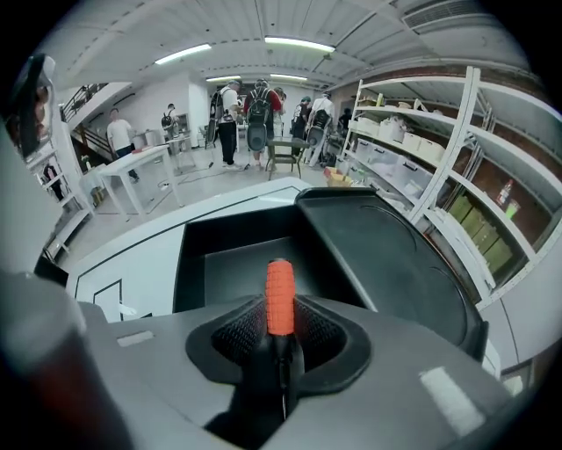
Q1. Need depth of the screwdriver near column 280, row 294 from the camera.
A1. about 9.4 cm

Q2. Say the depth of pixel column 159, row 261.
A2. about 15.4 cm

Q3. For pixel column 329, row 244 and pixel column 176, row 243, which is farther from the camera?
A3. pixel column 176, row 243

Q4. Pixel column 243, row 177 — depth?
A4. about 229.1 cm

Q5. Which sits closer to the camera, pixel column 193, row 169 or pixel column 379, row 242, in this frame?
A5. pixel column 379, row 242

Q6. In the actual world, the screwdriver near column 280, row 294 is how far from pixel column 373, row 244?
A6. about 9.2 cm

Q7. From the camera, how far is pixel column 373, row 244?
A7. about 10.4 cm

